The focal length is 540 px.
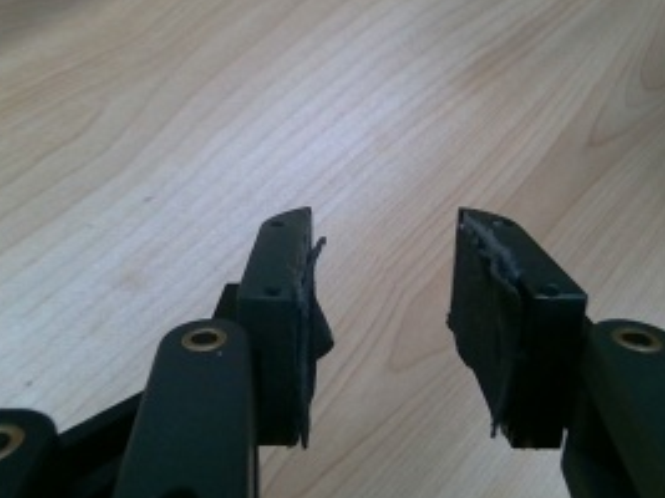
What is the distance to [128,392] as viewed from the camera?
0.517 feet

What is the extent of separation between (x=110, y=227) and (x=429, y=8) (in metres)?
0.156

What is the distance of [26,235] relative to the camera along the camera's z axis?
0.542ft

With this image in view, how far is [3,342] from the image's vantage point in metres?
0.155

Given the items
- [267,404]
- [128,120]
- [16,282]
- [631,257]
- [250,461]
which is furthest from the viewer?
[631,257]

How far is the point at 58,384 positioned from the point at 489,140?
172 mm

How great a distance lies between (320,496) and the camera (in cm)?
15.9

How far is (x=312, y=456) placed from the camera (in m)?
0.162

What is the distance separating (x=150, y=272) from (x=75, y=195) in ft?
0.115

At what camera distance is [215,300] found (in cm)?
17.1

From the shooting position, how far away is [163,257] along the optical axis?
17.2 centimetres

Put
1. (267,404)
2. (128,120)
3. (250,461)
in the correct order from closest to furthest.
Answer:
(250,461) < (267,404) < (128,120)

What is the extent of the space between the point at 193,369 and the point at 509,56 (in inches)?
8.21

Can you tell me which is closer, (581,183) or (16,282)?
(16,282)

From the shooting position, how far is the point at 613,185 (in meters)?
0.217

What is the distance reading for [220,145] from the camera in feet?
0.616

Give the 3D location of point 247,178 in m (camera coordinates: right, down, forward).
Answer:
(-0.029, -0.024, 0.186)

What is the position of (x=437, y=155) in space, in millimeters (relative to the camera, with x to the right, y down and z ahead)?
(40, -35, 205)

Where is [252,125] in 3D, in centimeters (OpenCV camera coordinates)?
(-2.8, -4.4, 19.2)

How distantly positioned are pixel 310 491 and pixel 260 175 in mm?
103

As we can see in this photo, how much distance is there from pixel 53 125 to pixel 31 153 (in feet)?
0.039

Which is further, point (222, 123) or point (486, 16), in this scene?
point (486, 16)

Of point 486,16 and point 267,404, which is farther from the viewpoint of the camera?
point 486,16
